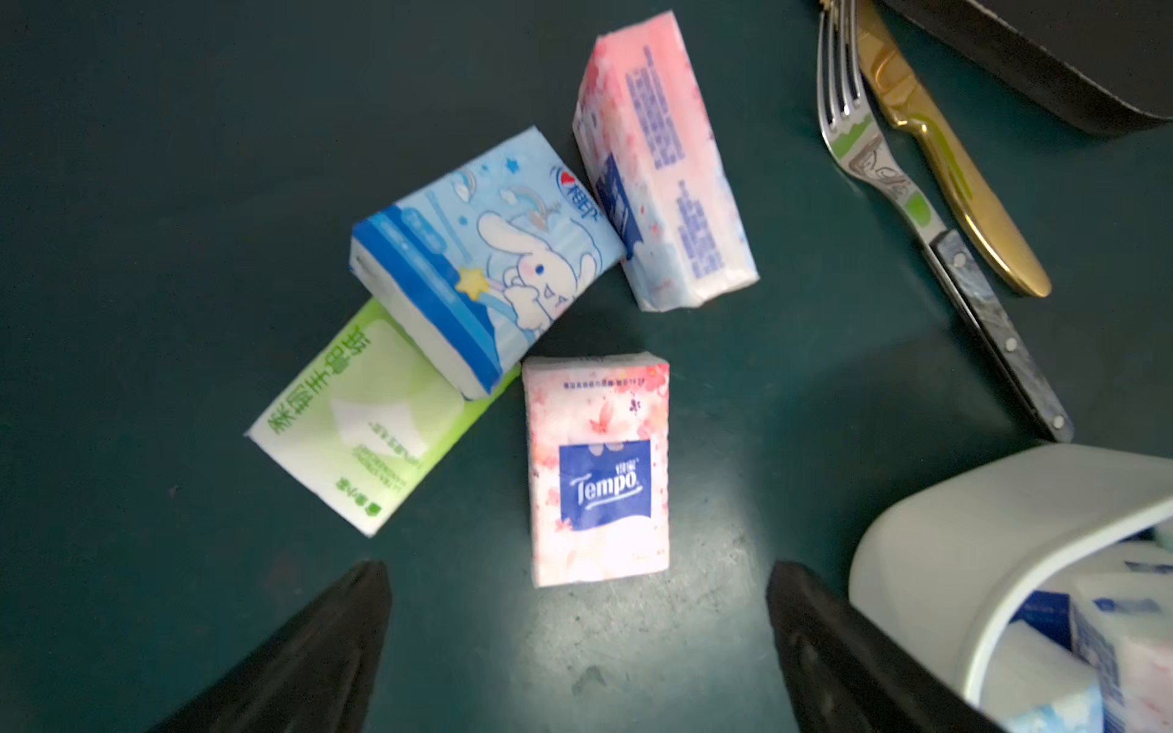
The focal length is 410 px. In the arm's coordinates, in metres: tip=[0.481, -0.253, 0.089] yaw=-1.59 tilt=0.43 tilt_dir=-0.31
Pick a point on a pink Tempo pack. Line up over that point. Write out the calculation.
Pink Tempo pack: pixel (595, 470)
Where the gripper would land: (568, 522)
Offset right in the image: about 0.009 m
Offset up in the image: about 0.016 m
Image right, in the arm's axes = (cos(yaw), sin(yaw)) = (cos(-1.59), sin(-1.59)) = (-0.019, -1.000)
Image up, in the arm's axes = (-sin(yaw), cos(yaw)) = (1.000, -0.019)
Move = offset right * image right + offset up * image up = 0.009 * (-0.019, -1.000) + 0.016 * (1.000, -0.019) = (0.016, -0.009) m
Goal = tip + move = (0.481, -0.253) + (0.016, -0.009) = (0.497, -0.262) m
Length of the move = sqrt(0.016^2 + (-0.009)^2) = 0.018 m
Lined up before moving (within 0.02 m)? 0.018 < 0.02, so yes
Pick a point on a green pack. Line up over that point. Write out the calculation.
Green pack: pixel (361, 418)
Where the gripper would land: (568, 522)
Offset right in the image: about -0.065 m
Offset up in the image: about 0.031 m
Image right, in the arm's axes = (cos(yaw), sin(yaw)) = (cos(-1.59), sin(-1.59)) = (-0.019, -1.000)
Image up, in the arm's axes = (-sin(yaw), cos(yaw)) = (1.000, -0.019)
Move = offset right * image right + offset up * image up = -0.065 * (-0.019, -1.000) + 0.031 * (1.000, -0.019) = (0.032, 0.064) m
Goal = tip + move = (0.481, -0.253) + (0.032, 0.064) = (0.513, -0.189) m
Length of the move = sqrt(0.032^2 + 0.064^2) = 0.072 m
Lined up before moving (within 0.02 m)? 0.072 >= 0.02, so no
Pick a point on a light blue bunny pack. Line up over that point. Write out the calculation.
Light blue bunny pack: pixel (489, 265)
Where the gripper would land: (568, 522)
Offset right in the image: about -0.022 m
Offset up in the image: about 0.075 m
Image right, in the arm's axes = (cos(yaw), sin(yaw)) = (cos(-1.59), sin(-1.59)) = (-0.019, -1.000)
Image up, in the arm's axes = (-sin(yaw), cos(yaw)) = (1.000, -0.019)
Move = offset right * image right + offset up * image up = -0.022 * (-0.019, -1.000) + 0.075 * (1.000, -0.019) = (0.075, 0.021) m
Goal = tip + move = (0.481, -0.253) + (0.075, 0.021) = (0.556, -0.232) m
Length of the move = sqrt(0.075^2 + 0.021^2) = 0.078 m
Lined up before moving (within 0.02 m)? 0.078 >= 0.02, so no
